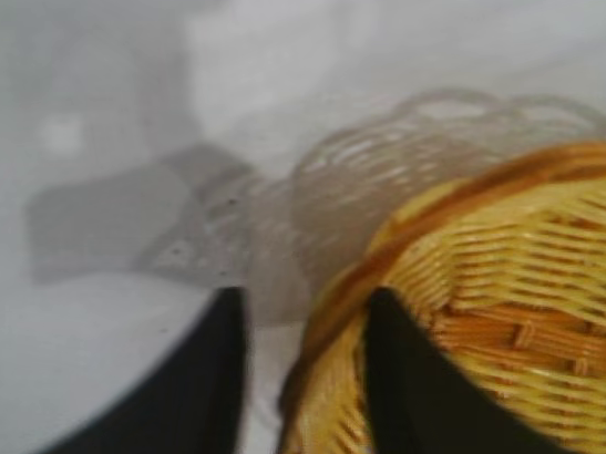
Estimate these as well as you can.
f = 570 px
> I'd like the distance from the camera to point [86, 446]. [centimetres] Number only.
6.8
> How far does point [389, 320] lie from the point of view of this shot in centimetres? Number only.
10.5
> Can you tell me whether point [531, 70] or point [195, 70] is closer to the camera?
point [195, 70]
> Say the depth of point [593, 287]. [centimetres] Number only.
16.2
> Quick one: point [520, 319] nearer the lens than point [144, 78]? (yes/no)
no
